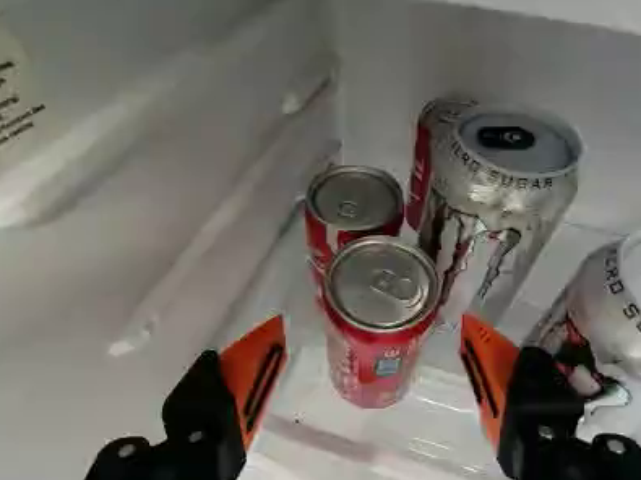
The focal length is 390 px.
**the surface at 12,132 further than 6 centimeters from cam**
yes

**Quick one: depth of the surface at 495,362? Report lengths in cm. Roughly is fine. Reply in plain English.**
The depth of the surface at 495,362 is 14 centimeters.

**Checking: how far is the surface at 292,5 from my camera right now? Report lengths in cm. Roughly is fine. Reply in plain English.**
Measured from the camera, the surface at 292,5 is 27 centimeters away.

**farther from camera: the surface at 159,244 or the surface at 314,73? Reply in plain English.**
For the surface at 159,244 versus the surface at 314,73, the deeper object is the surface at 314,73.

